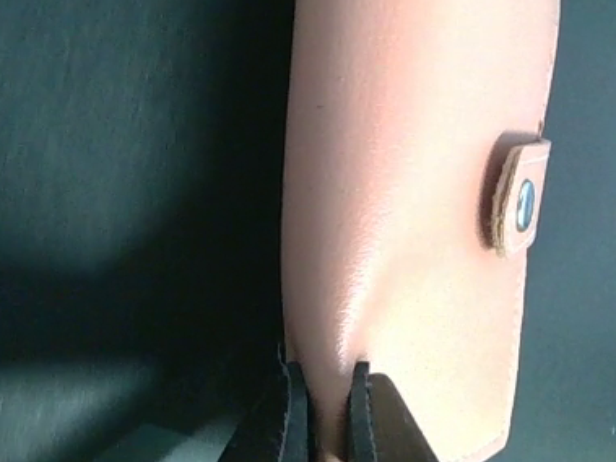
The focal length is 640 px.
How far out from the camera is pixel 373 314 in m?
0.092

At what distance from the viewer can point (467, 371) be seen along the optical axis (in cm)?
12.2

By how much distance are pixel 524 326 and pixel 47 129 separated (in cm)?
14.9

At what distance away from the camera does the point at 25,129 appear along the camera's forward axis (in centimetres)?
7.7

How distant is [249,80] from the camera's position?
10.1cm

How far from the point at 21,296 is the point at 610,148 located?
0.207 m

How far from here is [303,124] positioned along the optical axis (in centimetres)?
8.7

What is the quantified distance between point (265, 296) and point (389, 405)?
35 mm

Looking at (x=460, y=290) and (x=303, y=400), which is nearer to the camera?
(x=303, y=400)

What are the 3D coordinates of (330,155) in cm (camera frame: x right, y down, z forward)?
(0.3, -1.0, 8.6)

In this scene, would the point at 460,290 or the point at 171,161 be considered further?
the point at 460,290

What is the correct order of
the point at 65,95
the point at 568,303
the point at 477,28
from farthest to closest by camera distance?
1. the point at 568,303
2. the point at 477,28
3. the point at 65,95

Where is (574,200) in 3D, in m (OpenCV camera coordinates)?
(0.087, -0.010, 0.205)

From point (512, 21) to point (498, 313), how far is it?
0.057 metres

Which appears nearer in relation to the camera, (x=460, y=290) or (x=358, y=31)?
(x=358, y=31)

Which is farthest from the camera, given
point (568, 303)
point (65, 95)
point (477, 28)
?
point (568, 303)

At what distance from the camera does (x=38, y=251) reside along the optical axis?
81mm

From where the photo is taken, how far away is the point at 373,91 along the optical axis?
3.39 inches

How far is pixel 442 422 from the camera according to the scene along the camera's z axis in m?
0.117

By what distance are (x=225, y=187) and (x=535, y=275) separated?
0.396ft

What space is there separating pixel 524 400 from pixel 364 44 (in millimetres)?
143

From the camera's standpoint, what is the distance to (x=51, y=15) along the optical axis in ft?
0.255

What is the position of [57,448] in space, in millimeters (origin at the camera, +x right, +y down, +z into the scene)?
(-33, 28, 86)
